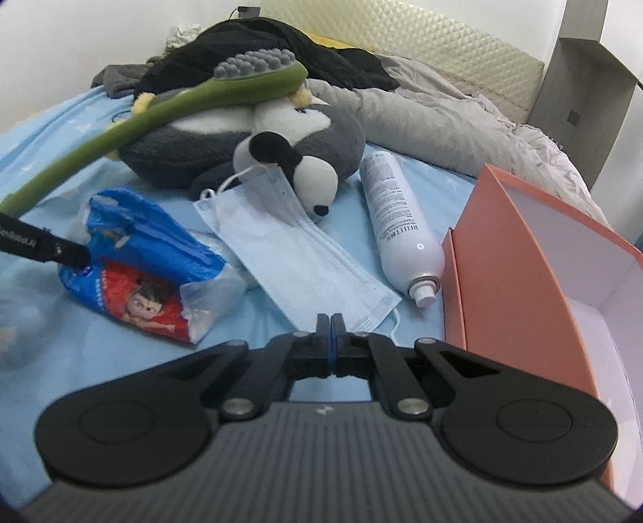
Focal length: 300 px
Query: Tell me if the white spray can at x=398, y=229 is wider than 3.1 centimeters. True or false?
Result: true
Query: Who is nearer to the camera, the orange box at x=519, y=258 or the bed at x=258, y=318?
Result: the orange box
